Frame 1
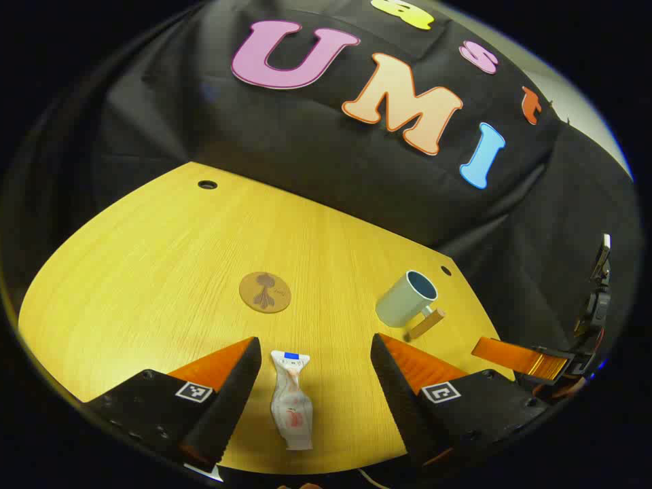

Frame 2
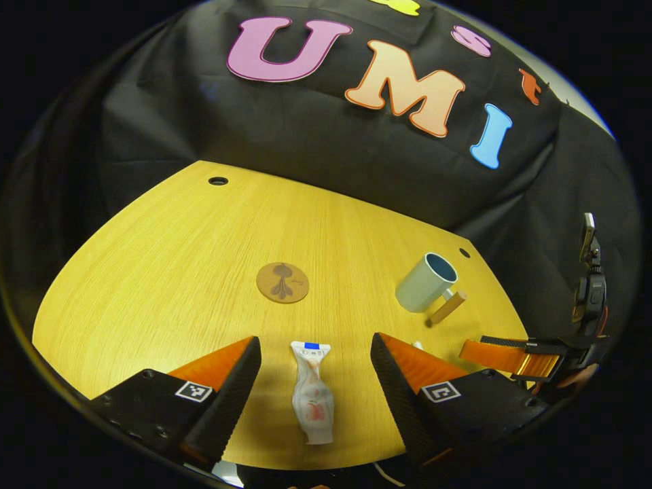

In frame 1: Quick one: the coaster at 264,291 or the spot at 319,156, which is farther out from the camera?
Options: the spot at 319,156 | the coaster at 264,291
the spot at 319,156
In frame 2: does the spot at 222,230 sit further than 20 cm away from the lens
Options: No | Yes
Yes
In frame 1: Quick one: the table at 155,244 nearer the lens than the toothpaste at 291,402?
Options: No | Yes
No
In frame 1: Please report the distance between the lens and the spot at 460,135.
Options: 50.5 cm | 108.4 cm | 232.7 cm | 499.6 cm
50.5 cm
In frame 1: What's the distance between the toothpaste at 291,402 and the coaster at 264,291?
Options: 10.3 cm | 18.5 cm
18.5 cm
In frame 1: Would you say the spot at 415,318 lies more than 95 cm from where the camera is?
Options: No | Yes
No
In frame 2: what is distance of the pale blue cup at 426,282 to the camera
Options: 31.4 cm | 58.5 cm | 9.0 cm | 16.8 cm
31.4 cm
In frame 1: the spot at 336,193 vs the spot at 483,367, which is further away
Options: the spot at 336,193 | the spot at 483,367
the spot at 336,193
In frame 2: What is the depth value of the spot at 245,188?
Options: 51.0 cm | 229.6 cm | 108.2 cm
51.0 cm
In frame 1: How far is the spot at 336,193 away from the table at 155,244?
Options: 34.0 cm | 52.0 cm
52.0 cm
